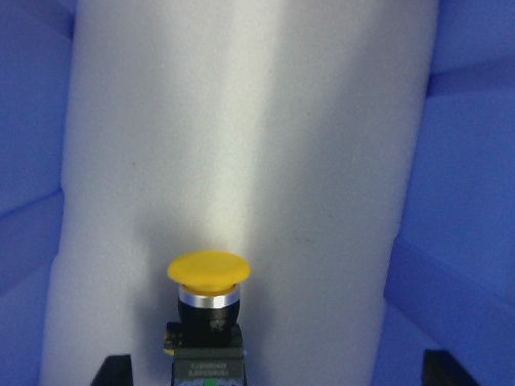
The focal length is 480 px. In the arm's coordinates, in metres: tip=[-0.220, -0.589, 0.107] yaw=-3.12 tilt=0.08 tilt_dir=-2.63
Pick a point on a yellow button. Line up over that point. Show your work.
Yellow button: at (211, 273)
Spot straight below the gripper: (250, 289)
Gap right in the picture: about -0.020 m
Gap up in the picture: about 0.015 m
Picture right, in the arm's axes = (cos(yaw), sin(yaw)) = (cos(-3.12), sin(-3.12)) = (-1.000, -0.022)
Picture up, in the arm's axes = (-sin(yaw), cos(yaw)) = (0.022, -1.000)
Move = gap right * picture right + gap up * picture up = -0.020 * (-1.000, -0.022) + 0.015 * (0.022, -1.000) = (0.020, -0.015) m
Target = tip + move = (-0.220, -0.589) + (0.020, -0.015) = (-0.200, -0.604) m
Distance to move = sqrt(0.020^2 + (-0.015)^2) = 0.025 m
Already lined up (within 0.02 m)? 0.025 >= 0.02, so no
